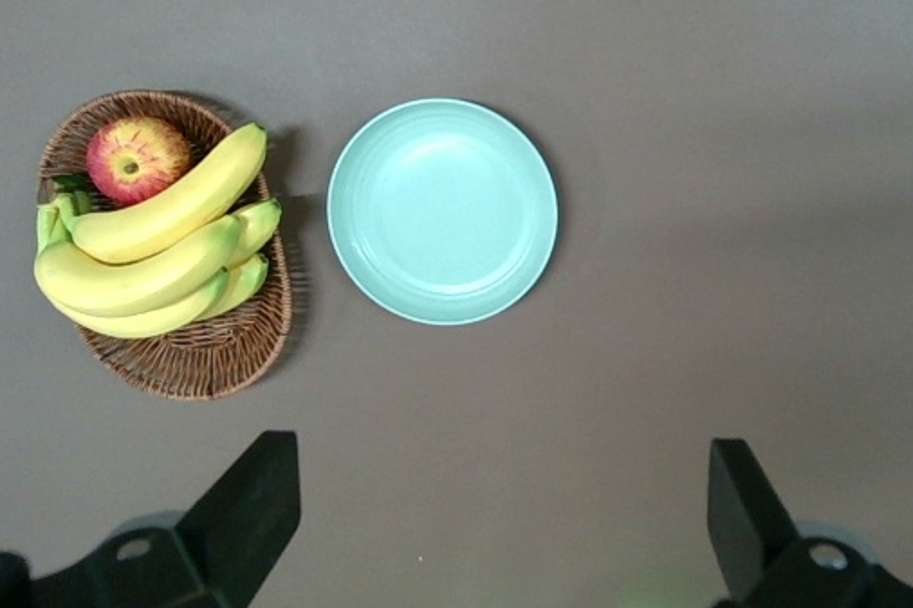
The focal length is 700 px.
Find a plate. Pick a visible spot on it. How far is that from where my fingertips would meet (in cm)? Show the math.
Where the fingertips would meet: pixel (504, 477), depth ~ 16.4 cm
Plate: pixel (442, 210), depth ~ 62.0 cm
Ahead = object depth - fingertip depth = 62.0 - 16.4 = 45.6 cm
Right of the fingertips ~ -8.3 cm
Down from the fingertips ~ -6.5 cm
Straight-line distance = sqrt(ahead**2 + right**2 + down**2) = sqrt(45.6**2 + (-8.3)**2 + (-6.5)**2) = 46.8 cm
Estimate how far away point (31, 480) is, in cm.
69.6
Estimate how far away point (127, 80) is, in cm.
60.7
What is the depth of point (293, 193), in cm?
62.5
